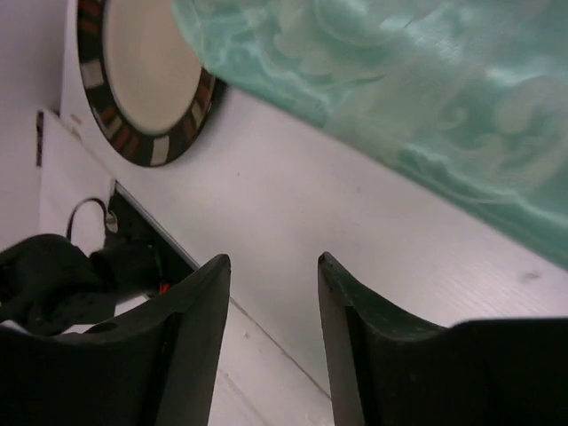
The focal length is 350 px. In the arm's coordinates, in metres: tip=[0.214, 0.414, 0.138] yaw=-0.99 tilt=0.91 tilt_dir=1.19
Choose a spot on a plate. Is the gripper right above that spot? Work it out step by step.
Plate: pixel (142, 71)
Where the gripper would land: (372, 221)
Error right in the picture ≈ -0.228 m
Error up in the picture ≈ 0.126 m
Picture right, in the arm's axes = (cos(yaw), sin(yaw)) = (cos(-0.99), sin(-0.99)) = (0.549, -0.836)
Picture up, in the arm's axes = (-sin(yaw), cos(yaw)) = (0.836, 0.549)
Move = error right × picture right + error up × picture up = -0.228 × (0.549, -0.836) + 0.126 × (0.836, 0.549) = (-0.020, 0.260) m
New position = tip + move = (0.214, 0.414) + (-0.020, 0.260) = (0.194, 0.674) m
Length of the move = √((-0.020)² + 0.260²) = 0.261 m
Lined up (within 0.02 m)? 0.261 ≥ 0.02, so no
